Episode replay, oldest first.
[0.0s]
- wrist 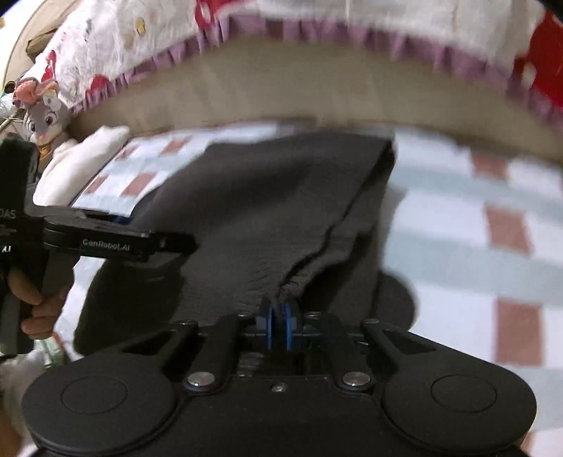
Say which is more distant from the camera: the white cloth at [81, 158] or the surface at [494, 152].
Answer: the white cloth at [81, 158]
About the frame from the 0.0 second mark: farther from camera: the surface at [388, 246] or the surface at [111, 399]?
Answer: the surface at [388, 246]
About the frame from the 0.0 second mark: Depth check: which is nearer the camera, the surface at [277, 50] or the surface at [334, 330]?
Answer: the surface at [334, 330]
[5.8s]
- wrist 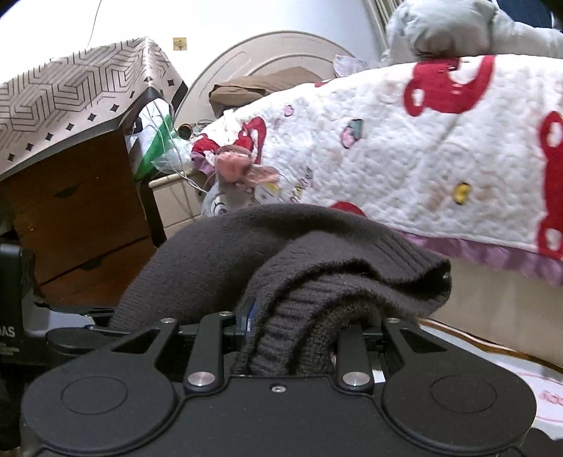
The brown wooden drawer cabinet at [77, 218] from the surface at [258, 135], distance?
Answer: 61.4 centimeters
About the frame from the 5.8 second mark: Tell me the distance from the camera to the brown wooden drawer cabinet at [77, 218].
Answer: 48.3 centimeters
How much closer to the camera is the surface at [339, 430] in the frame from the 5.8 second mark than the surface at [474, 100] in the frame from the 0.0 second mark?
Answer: 25.4 centimeters
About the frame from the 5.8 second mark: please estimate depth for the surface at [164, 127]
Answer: 75.9 centimeters
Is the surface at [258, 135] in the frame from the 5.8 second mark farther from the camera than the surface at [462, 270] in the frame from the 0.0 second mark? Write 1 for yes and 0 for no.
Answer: 1
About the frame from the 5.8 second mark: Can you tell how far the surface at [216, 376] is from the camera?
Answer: 5.8 centimeters
